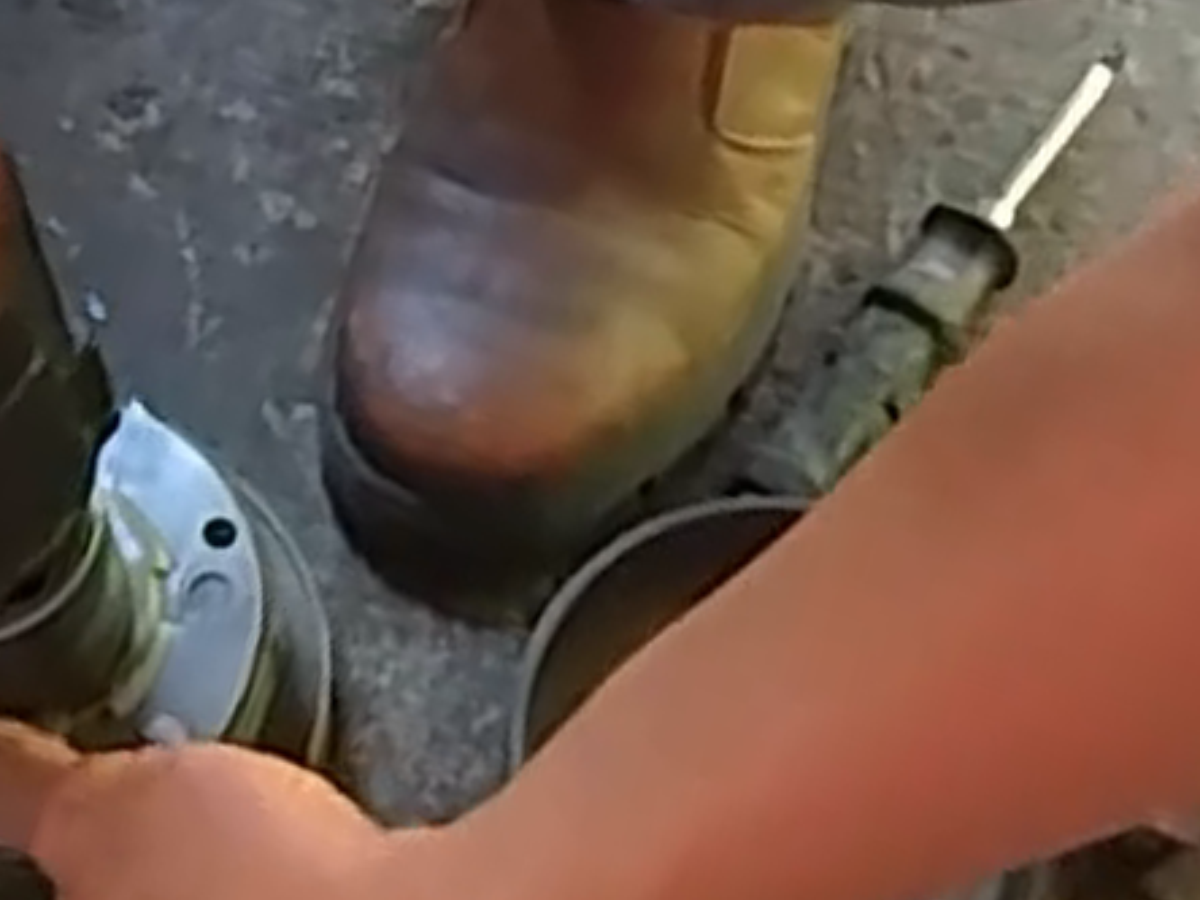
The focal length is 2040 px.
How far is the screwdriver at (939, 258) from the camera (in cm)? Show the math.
Edges: (1111, 55), (781, 495)
Physical size across the view ≈ 15.2 cm
Size in the image = √((1111 − 781)² + (495 − 55)²) = 550 px
Distance from the camera = focal length × physical size ÷ size in the image = 2040 × 15.2 ÷ 550 = 56.4 cm
